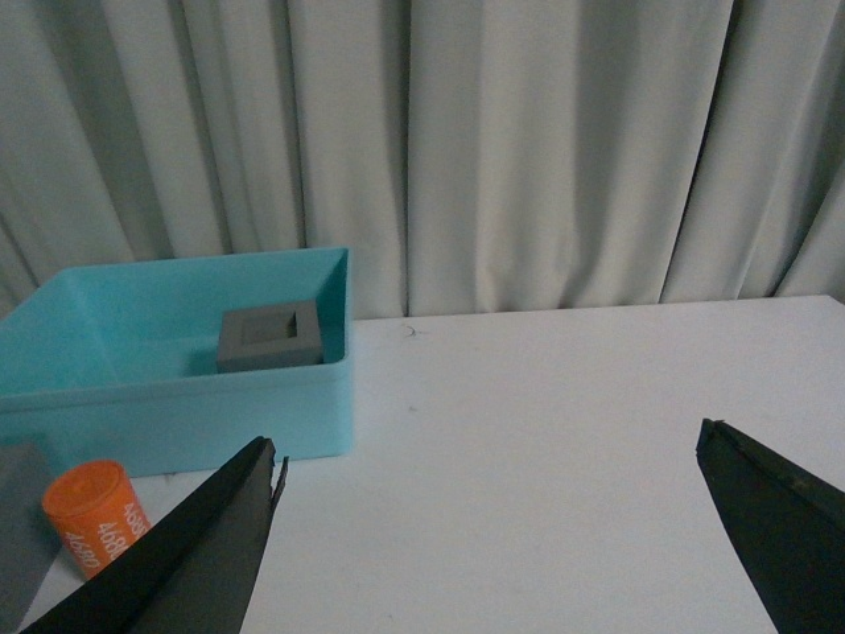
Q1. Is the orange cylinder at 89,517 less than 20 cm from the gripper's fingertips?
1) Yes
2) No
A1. 2

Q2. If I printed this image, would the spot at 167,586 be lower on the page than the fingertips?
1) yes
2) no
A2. 1

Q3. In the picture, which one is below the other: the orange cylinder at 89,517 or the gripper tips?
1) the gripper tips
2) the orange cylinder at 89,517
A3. 2

